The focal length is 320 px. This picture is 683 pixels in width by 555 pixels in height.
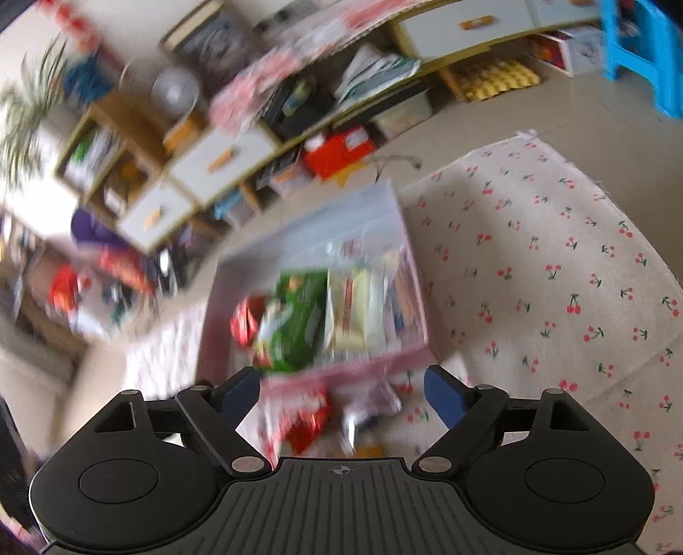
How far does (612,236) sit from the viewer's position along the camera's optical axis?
0.194m

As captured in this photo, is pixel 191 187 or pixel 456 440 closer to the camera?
pixel 456 440

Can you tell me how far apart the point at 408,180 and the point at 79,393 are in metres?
2.398

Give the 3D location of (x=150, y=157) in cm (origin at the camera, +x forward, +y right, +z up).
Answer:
(90.6, -68.3, 48.7)

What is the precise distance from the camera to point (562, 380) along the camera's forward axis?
0.182 m

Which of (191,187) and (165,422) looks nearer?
(165,422)

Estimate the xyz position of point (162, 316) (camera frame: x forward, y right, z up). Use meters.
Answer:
(1.260, -0.805, -0.098)

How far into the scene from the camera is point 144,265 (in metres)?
1.321

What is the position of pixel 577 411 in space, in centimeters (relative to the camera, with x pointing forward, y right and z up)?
(6.8, 6.7, -3.3)

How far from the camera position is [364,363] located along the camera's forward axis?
229mm

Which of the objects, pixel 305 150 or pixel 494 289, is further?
pixel 305 150

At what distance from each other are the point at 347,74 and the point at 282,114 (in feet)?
0.800

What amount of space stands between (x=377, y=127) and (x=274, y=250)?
0.820 m

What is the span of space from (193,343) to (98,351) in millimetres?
1917

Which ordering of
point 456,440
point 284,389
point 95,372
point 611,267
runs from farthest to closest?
point 95,372
point 284,389
point 611,267
point 456,440

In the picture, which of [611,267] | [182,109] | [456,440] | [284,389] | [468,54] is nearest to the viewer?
[456,440]

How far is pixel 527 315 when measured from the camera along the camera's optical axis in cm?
22.1

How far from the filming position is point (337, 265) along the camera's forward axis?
0.310 m

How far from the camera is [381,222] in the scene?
1.161 feet

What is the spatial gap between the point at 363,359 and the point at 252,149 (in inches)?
37.66

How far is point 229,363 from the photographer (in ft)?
1.181

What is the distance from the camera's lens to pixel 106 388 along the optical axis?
135.4 centimetres

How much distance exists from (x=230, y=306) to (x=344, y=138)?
80.0cm
